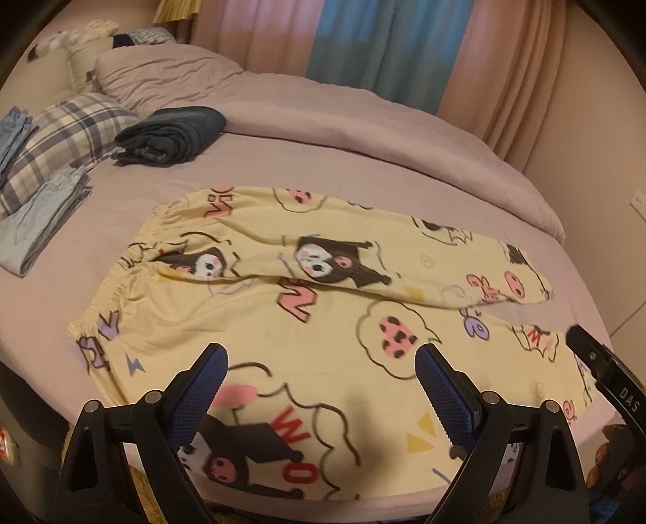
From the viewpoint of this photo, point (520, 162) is 108.4 cm away.
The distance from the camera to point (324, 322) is 22.5 cm.
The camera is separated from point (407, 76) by 93.6 cm.
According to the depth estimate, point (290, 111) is 52.6 cm from the camera.
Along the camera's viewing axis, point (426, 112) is 106.1 cm out.
